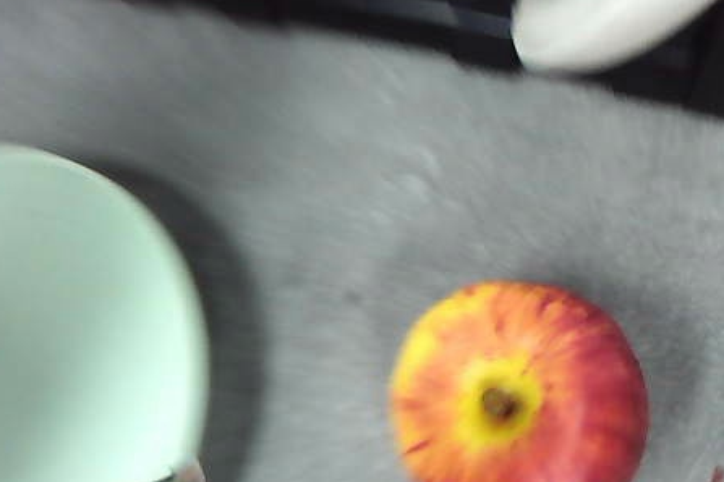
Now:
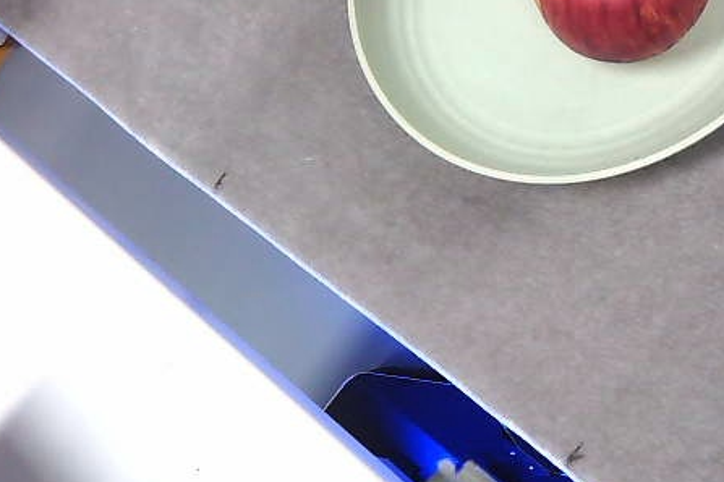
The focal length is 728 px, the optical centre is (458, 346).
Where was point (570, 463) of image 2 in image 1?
out of view
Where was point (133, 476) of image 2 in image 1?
out of view
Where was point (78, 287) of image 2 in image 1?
out of view
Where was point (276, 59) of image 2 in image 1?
out of view
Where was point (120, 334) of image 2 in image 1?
out of view
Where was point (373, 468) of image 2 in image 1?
out of view
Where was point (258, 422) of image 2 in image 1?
out of view
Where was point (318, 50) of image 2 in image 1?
out of view
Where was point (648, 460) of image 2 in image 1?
out of view
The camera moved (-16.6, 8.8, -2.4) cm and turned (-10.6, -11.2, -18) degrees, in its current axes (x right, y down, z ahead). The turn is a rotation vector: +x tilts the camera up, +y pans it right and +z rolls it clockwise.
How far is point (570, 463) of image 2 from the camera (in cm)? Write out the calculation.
In image 1: out of view, so can't triangulate
Estimated depth ≈ 29.6 cm
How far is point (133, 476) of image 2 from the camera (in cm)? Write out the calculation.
In image 1: out of view, so can't triangulate
Estimated depth ≈ 36.2 cm
